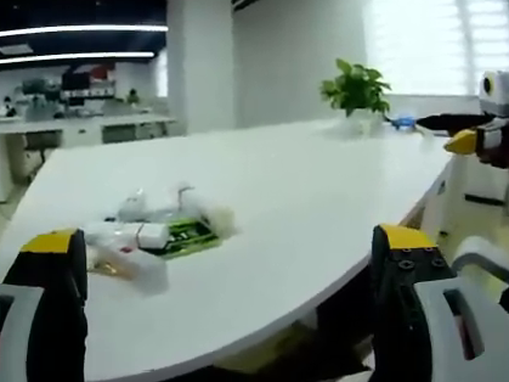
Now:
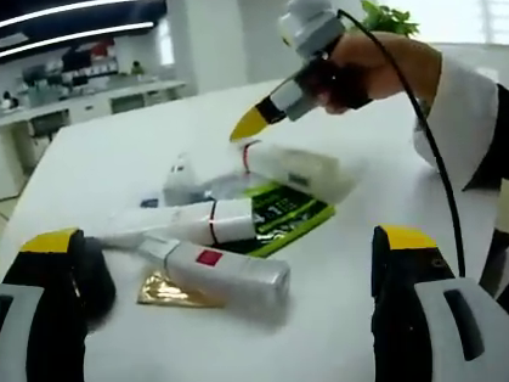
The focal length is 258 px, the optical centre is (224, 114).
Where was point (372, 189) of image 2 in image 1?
[259, 233]
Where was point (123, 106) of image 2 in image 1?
[113, 134]
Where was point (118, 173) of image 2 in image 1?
[94, 196]
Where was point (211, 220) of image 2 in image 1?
[138, 233]
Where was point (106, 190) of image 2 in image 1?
[83, 207]
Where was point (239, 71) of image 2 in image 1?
[228, 113]
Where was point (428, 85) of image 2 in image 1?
moved
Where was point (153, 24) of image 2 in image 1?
[153, 55]
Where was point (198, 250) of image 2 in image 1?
[123, 245]
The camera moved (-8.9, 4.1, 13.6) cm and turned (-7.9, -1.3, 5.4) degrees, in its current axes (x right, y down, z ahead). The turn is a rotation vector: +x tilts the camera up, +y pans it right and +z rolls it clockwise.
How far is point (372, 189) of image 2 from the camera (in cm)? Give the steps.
In image 1: (259, 233)
Lens distortion: too large to triangulate
Depth ≈ 24.6 cm
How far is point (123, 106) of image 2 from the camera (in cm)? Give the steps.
In image 1: (113, 134)
Lens distortion: too large to triangulate
Depth ≈ 321.8 cm
